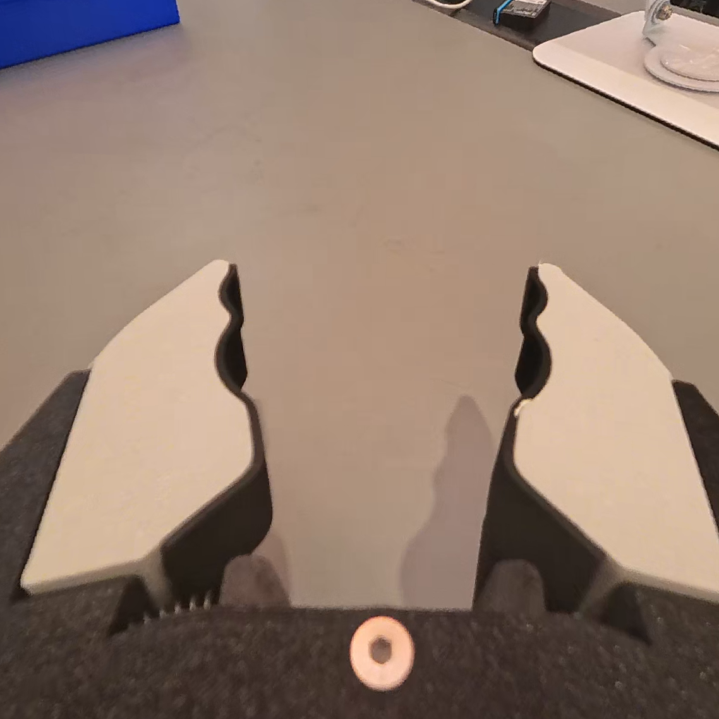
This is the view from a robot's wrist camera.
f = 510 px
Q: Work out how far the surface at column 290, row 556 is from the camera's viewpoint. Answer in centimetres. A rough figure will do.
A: 19
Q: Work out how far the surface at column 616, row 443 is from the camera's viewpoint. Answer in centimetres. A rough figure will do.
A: 8
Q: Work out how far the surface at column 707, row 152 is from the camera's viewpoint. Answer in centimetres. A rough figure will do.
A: 30
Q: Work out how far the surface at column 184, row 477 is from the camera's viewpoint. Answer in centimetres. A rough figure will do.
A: 7
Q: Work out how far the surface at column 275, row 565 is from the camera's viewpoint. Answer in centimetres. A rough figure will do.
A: 19
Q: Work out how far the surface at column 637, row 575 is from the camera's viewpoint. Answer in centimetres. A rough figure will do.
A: 6
